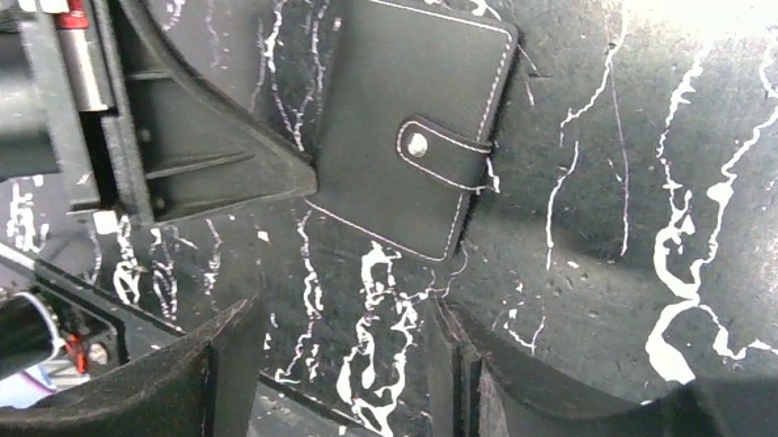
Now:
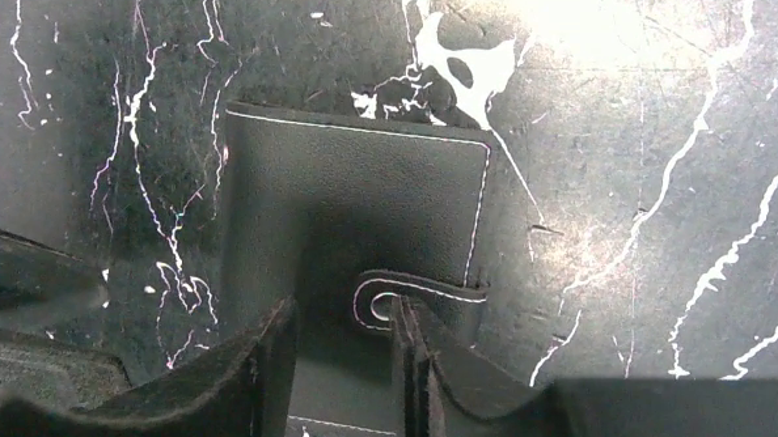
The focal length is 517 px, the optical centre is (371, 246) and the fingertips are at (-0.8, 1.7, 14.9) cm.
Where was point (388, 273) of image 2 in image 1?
[423, 120]
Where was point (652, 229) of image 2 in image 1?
[622, 59]
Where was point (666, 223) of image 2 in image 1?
[632, 51]
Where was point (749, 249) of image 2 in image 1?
[711, 60]
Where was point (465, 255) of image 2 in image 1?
[480, 116]
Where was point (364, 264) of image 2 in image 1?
[408, 112]
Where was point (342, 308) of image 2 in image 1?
[391, 142]
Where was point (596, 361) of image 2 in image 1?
[598, 185]
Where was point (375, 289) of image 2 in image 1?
[413, 130]
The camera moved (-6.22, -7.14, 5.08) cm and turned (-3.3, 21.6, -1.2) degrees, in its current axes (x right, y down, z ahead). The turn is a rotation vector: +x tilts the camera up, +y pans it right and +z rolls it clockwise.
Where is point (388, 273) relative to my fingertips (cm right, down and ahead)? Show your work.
Same point in image 1: (423, 120)
Lens distortion: small
Without the rotation = (423, 120) rotated by (3.3, -21.6, 1.2) degrees = (227, 82)
Parallax in y = 82 - 273 = -191 px
Pixels from centre = 82 - 246 = -164 px
Depth = (focal length * move down - pixels from centre * move ahead) / parallax = (517 * (-7.14) - (-164) * 5.08) / (-191) = (-3691.38 - (-833.12)) / (-191) = -2858.26 / (-191) = 15.0 cm
Right of the camera = (x - centre x) * depth / focal length = (388 - 371) * 15.0 / 517 = 0.5 cm
Down from the camera = (y - centre y) * depth / focal length = (273 - 246) * 15.0 / 517 = 0.8 cm
Offset = (right, down, depth) - fingertips = (0.5, 0.8, 15.0) - (-0.8, 1.7, 14.9) = (1.3, -0.9, 0.1) cm
Would closing now pinch that exact spot? maybe
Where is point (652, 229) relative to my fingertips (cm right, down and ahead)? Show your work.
Same point in image 1: (622, 59)
Lens distortion: small
Without the rotation = (622, 59) rotated by (3.3, -21.6, 1.2) degrees = (416, 48)
Parallax in x = 416 - 652 = -236 px
Pixels from centre = 416 - 371 = 45 px
Depth = (focal length * move right - pixels from centre * move ahead) / parallax = (517 * (-6.22) - 45 * 5.08) / (-236) = (-3215.74 - 228.6) / (-236) = -3444.34 / (-236) = 14.6 cm
Right of the camera = (x - centre x) * depth / focal length = (652 - 371) * 14.6 / 517 = 7.9 cm
Down from the camera = (y - centre y) * depth / focal length = (229 - 246) * 14.6 / 517 = -0.5 cm
Offset = (right, down, depth) - fingertips = (7.9, -0.5, 14.6) - (-0.8, 1.7, 14.9) = (8.7, -2.2, -0.3) cm
Would closing now pinch that exact spot? no
